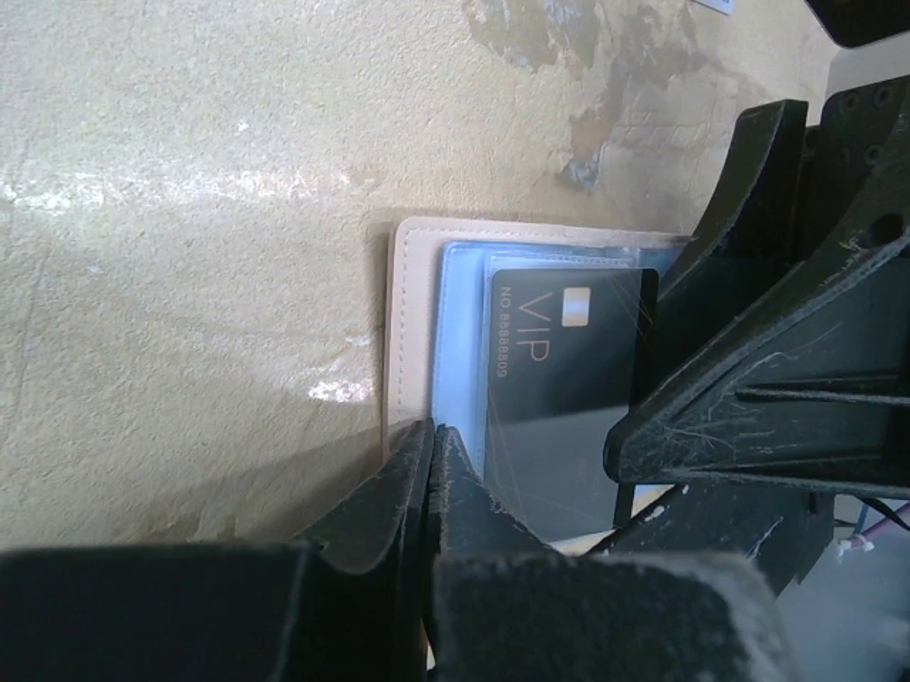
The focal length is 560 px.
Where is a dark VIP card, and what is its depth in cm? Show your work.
Pixel: (570, 330)
Edges: (565, 538), (573, 269)
Apparent size = √((573 - 565)² + (538 - 269)²) = 269 px
Real size ≈ 8.4 cm
Distance = focal length · real size / apparent size = 560 · 8.4 / 269 = 17.5 cm
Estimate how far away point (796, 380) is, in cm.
13.2
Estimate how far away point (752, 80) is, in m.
0.26
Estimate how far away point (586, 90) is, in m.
0.18
